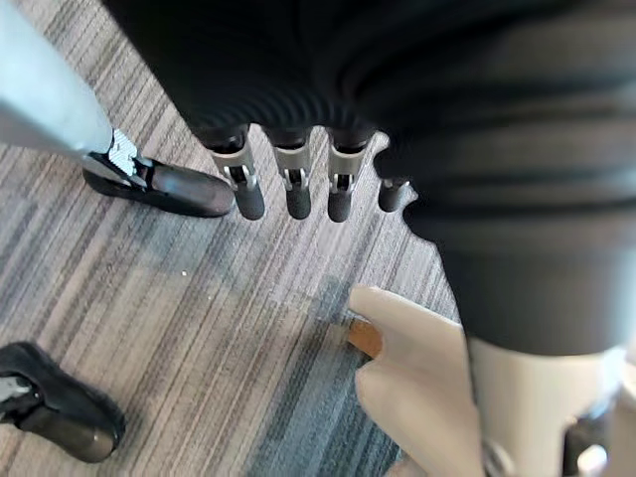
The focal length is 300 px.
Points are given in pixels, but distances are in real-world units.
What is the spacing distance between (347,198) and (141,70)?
488 mm

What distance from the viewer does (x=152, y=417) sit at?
1.477 ft

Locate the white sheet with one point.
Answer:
(417, 378)

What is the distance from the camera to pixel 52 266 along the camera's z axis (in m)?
0.435

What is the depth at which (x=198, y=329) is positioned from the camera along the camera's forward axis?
47.0cm

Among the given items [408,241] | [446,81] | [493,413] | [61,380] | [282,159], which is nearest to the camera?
[446,81]

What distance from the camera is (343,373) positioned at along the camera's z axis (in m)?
0.512

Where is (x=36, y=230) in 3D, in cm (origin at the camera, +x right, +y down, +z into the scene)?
(-41.7, -2.6, 43.2)

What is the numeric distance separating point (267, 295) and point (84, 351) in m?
0.272

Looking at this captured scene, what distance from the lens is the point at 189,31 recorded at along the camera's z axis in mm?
62

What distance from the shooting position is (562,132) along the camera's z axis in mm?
47

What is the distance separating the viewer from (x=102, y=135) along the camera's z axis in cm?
28.4

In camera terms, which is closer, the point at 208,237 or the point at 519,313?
the point at 519,313

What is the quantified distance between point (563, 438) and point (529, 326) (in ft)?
0.097

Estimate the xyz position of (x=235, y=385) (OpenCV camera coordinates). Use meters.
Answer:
(-0.144, 0.216, 0.474)

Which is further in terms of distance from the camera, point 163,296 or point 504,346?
point 163,296

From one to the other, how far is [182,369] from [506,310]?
19.89 inches

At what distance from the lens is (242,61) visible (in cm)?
6.7
